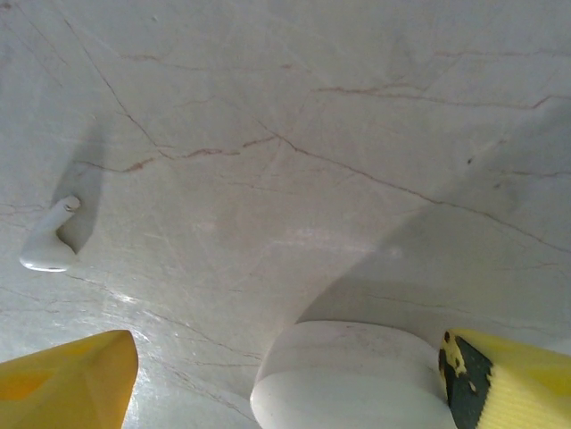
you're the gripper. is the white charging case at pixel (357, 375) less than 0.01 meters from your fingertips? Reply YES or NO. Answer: NO
